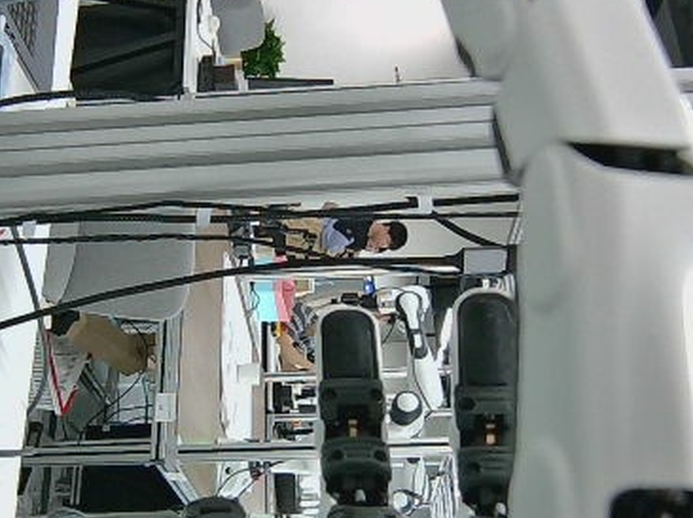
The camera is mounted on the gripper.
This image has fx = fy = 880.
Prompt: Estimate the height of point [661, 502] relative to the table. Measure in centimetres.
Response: Its height is 16.8cm.

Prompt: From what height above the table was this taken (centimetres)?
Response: It's 13.6cm up.

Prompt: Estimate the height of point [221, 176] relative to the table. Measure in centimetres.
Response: It's 10.7cm up.

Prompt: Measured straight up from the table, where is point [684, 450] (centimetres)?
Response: Its height is 17.0cm.

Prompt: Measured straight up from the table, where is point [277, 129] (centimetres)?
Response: Its height is 14.0cm.

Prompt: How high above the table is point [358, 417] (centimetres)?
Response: Its height is 15.7cm.

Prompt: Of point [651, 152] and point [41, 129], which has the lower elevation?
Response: Point [41, 129] is lower.

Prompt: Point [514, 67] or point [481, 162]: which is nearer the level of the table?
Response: It's point [514, 67].

